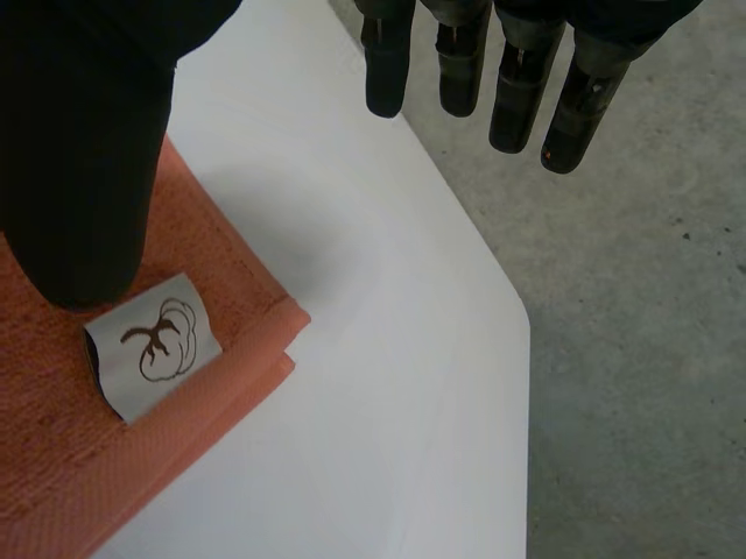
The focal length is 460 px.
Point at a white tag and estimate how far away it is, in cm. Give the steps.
Location: (154, 340)
Endpoints: (127, 301), (174, 387)
Size in pixels = sqrt((174 - 127)^2 + (387 - 301)^2) = 98 px
Physical size: about 3.2 cm
Distance from the camera = focal length * physical size / size in pixels = 460 * 3.2 / 98 = 15.0 cm
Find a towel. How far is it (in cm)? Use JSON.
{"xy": [78, 471], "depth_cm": 12.1}
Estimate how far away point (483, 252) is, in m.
0.58
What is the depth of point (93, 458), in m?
0.12
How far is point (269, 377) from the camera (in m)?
0.20
